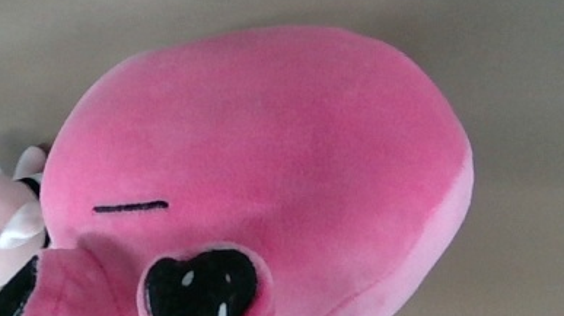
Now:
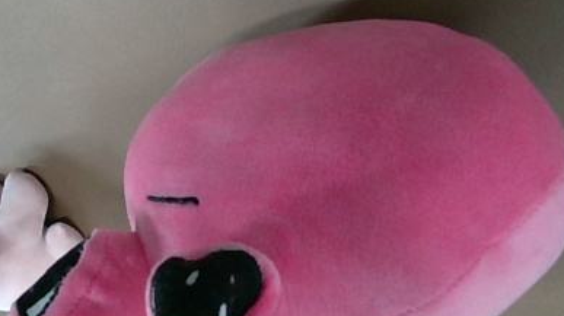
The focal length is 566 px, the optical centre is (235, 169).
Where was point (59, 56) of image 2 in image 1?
[137, 26]
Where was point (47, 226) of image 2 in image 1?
hidden
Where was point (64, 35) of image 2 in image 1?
[147, 8]
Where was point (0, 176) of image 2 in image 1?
[46, 146]
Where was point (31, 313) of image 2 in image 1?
moved
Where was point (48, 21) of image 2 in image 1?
out of view
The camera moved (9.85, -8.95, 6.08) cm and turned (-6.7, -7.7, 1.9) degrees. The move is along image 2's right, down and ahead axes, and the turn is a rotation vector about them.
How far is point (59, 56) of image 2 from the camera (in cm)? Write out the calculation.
Match in image 1: (137, 26)
Lens distortion: small
With the camera's turn undone = (137, 26) rotated by (6.7, 7.7, -1.9) degrees = (206, -42)
Disparity in x = 206 − 59 = 147 px
Pixels from centre = 206 − 235 = -29 px
Depth = (focal length × move right − pixels from centre × move ahead) / disparity = (566 × 9.85 − (-29) × 6.08) / 147 = (5575.1 − (-176.32)) / 147 = 5751.42 / 147 = 39.1 cm
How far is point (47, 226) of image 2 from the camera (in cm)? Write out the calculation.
Match in image 1: hidden, so can't triangulate
Estimated depth ≈ 49.8 cm
